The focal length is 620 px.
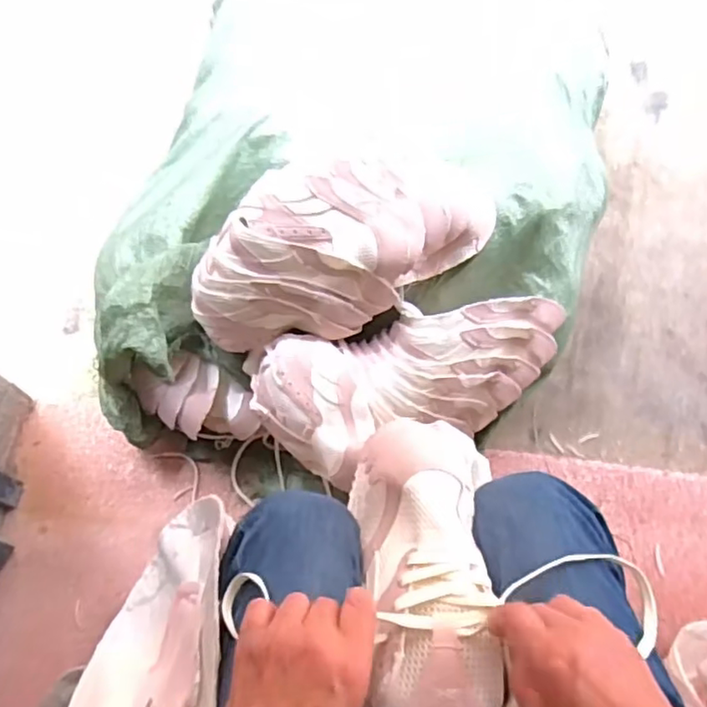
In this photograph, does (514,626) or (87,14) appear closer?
(514,626)

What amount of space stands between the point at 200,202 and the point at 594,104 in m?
0.670

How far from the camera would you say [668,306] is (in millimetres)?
1069

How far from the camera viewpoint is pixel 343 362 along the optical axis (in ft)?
2.505

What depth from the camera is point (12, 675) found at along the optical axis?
843 millimetres

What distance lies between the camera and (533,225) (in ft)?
2.704

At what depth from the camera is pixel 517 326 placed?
768 millimetres

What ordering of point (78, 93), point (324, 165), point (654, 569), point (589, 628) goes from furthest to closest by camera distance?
point (78, 93), point (654, 569), point (324, 165), point (589, 628)

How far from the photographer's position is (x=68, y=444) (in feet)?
3.197

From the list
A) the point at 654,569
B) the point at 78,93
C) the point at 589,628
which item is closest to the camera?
the point at 589,628

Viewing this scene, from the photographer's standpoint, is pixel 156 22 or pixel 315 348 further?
pixel 156 22

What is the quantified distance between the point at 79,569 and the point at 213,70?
0.796 m

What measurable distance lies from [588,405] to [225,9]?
3.200 ft

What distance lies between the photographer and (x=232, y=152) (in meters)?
0.907

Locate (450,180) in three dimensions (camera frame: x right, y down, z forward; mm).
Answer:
(129, -231, 832)

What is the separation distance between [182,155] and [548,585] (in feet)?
2.571

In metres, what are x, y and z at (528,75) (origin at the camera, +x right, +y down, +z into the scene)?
(0.265, -0.420, 0.943)

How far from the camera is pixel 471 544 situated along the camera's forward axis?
459 millimetres

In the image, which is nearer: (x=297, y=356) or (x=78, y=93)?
(x=297, y=356)

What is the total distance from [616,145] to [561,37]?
241mm

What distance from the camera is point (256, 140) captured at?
921 millimetres

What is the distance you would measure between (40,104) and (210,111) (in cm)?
148.7

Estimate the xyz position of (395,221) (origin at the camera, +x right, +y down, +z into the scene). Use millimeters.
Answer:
(48, -150, 712)
